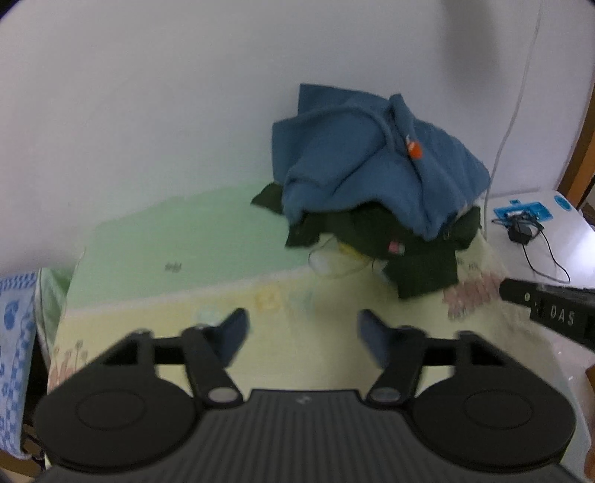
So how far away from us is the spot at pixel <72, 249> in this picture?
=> 54.4cm
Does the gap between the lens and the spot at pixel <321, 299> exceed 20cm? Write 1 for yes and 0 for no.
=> 1
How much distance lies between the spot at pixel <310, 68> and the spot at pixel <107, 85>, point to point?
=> 38.3cm
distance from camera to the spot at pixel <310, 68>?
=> 43.9cm
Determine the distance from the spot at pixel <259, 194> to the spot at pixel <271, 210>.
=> 5.0cm
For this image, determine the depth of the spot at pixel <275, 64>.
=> 41.8cm
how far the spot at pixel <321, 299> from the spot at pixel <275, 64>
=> 40.9cm
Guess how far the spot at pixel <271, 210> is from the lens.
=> 47.2cm
